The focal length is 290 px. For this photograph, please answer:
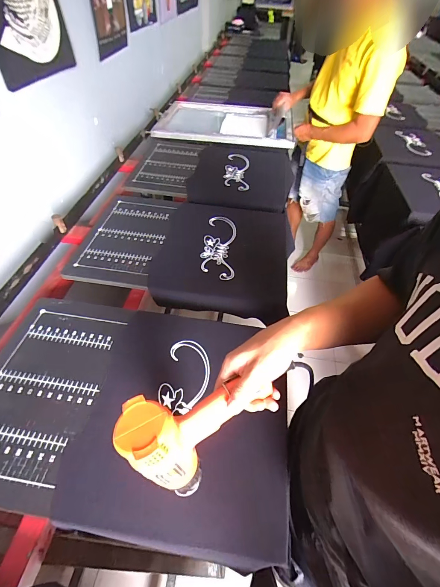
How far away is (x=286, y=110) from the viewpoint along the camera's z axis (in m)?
1.44

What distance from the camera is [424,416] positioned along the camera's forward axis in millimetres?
255

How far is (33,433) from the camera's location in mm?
515

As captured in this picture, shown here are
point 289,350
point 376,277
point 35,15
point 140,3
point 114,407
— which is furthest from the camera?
point 140,3

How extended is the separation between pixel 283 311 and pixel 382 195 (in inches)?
42.59

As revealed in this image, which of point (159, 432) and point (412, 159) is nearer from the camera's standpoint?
point (159, 432)

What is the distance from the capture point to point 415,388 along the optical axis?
266 millimetres

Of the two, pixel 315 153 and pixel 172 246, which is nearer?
pixel 172 246

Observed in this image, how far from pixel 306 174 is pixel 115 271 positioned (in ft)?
4.27

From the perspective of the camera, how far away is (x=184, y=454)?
0.34 m

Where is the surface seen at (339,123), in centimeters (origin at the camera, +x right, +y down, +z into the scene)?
(54.5, -77.5, 131.9)

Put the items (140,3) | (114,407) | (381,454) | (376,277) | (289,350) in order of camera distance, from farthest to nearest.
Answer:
(140,3) > (114,407) > (376,277) > (289,350) > (381,454)

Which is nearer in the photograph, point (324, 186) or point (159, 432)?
point (159, 432)

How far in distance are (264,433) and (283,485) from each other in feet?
0.27

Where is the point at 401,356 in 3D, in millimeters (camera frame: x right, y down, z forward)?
(175, 60, 279)

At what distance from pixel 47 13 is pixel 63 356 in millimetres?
1004

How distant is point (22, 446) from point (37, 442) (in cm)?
2.5

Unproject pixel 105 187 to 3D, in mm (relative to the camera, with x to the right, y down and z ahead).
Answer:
(-429, -397, 1085)

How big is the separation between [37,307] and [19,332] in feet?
0.23

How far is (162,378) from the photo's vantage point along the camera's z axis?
586 mm

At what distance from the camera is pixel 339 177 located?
5.082 feet

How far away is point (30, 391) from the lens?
0.56 metres

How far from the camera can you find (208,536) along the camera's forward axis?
0.43 meters
